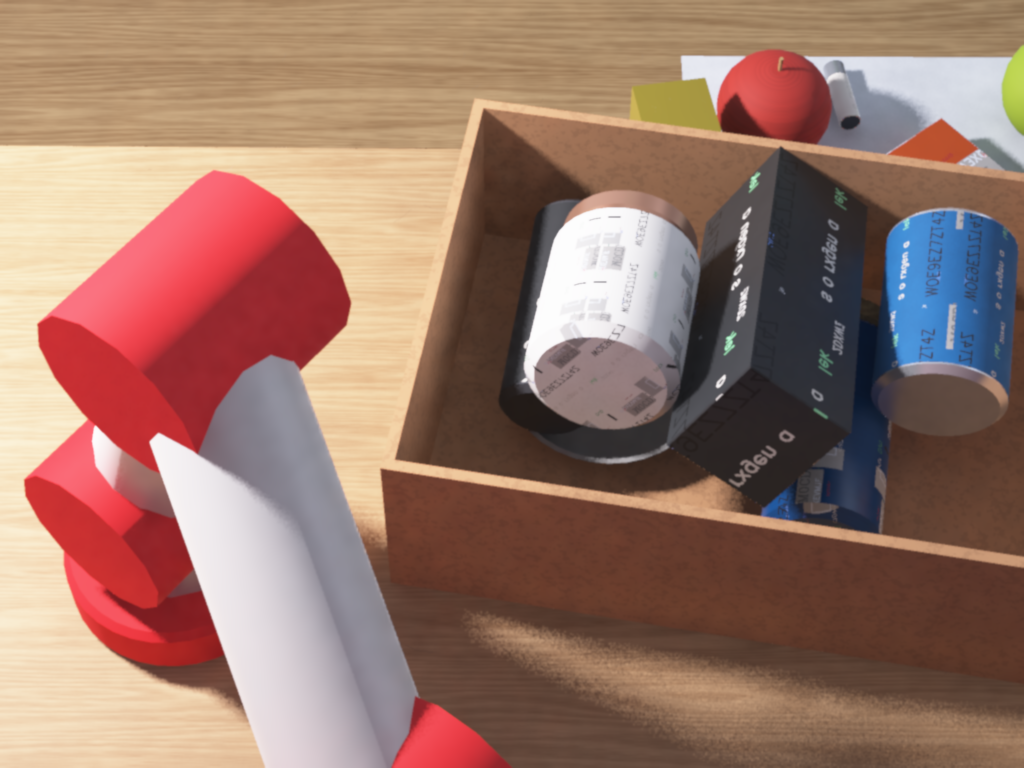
> Is the battery at <841, 95> nearer the camera than the jar at <615, 311>, or is it the reverse?
(1) the jar
(2) the battery
1
> Length of the straight line joining the battery at <841, 95> and the box at <773, 330>?
(1) 0.343 m
(2) 0.192 m
1
> Range to the can at <946, 322>?
(1) 1.115 m
(2) 0.241 m
(3) 0.669 m
(4) 0.401 m
1
> the depth at the box at <773, 330>?
(1) 1.675 m
(2) 1.061 m
2
> From the camera's viewpoint, is the spot at <204, 190> closer in than the spot at <853, 424>?
(1) No
(2) Yes
2
> For this image, determine the depth of the spot at <425, 527>.
(1) 0.522 m
(2) 1.103 m
2
> Tell me how far it is between the can at <946, 322> and the spot at <425, 527>.
(1) 0.302 m
(2) 0.161 m
(3) 0.565 m
(4) 0.086 m
1
> What's the camera's distance to the spot at <936, 287>?
(1) 0.594 m
(2) 1.128 m
2
